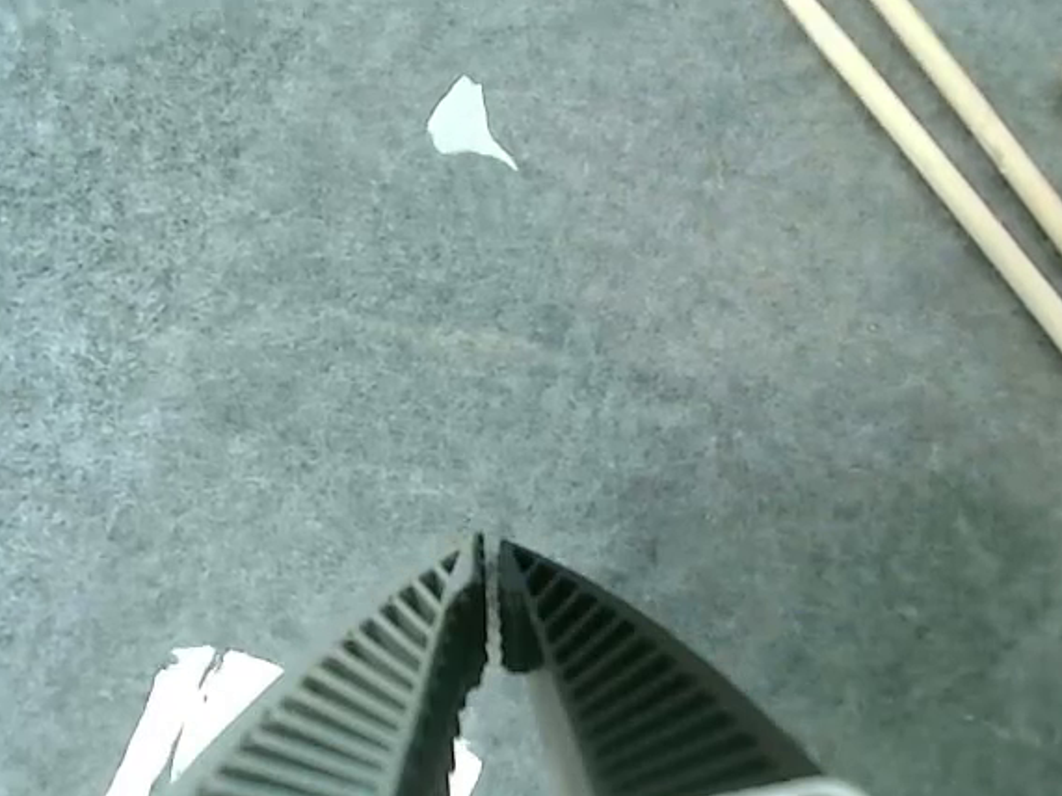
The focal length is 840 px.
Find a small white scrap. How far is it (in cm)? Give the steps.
Location: (460, 127)
Opposite edges: (436, 146), (487, 124)
Size in the image = sqrt((487 - 436)**2 + (146 - 124)**2) = 56 px
Real size ~ 1.3 cm
Distance = focal length * real size / size in the image = 840 * 1.3 / 56 = 19.5 cm
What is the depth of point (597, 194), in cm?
19.4
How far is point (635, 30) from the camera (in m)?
0.200
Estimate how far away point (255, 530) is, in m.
0.185
